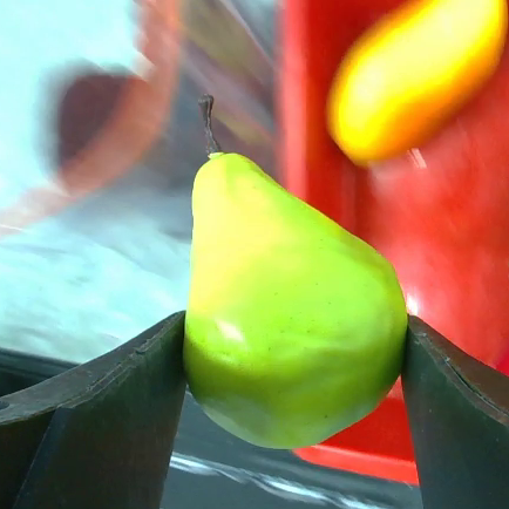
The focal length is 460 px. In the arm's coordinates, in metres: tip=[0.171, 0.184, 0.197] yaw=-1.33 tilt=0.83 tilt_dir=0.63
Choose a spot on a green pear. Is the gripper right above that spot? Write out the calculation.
Green pear: at (294, 327)
Spot straight below the gripper: (293, 326)
Offset right in the image: about 0.014 m
Offset up in the image: about 0.008 m
Image right, in the arm's axes = (cos(yaw), sin(yaw)) = (cos(-1.33), sin(-1.33)) = (0.238, -0.971)
Image up, in the arm's axes = (-sin(yaw), cos(yaw)) = (0.971, 0.238)
Move = offset right * image right + offset up * image up = 0.014 * (0.238, -0.971) + 0.008 * (0.971, 0.238) = (0.011, -0.012) m
Target = tip + move = (0.171, 0.184) + (0.011, -0.012) = (0.182, 0.172) m
Length of the move = sqrt(0.011^2 + (-0.012)^2) = 0.016 m
Lined up (within 0.02 m)? 0.016 < 0.02, so yes
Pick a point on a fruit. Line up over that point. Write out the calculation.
Fruit: at (414, 67)
Spot straight below the gripper: (293, 326)
Offset right in the image: about 0.012 m
Offset up in the image: about 0.113 m
Image right, in the arm's axes = (cos(yaw), sin(yaw)) = (cos(-1.33), sin(-1.33)) = (0.238, -0.971)
Image up, in the arm's axes = (-sin(yaw), cos(yaw)) = (0.971, 0.238)
Move = offset right * image right + offset up * image up = 0.012 * (0.238, -0.971) + 0.113 * (0.971, 0.238) = (0.113, 0.015) m
Target = tip + move = (0.171, 0.184) + (0.113, 0.015) = (0.284, 0.199) m
Length of the move = sqrt(0.113^2 + 0.015^2) = 0.114 m
Lined up before moving (within 0.02 m)? 0.114 >= 0.02, so no
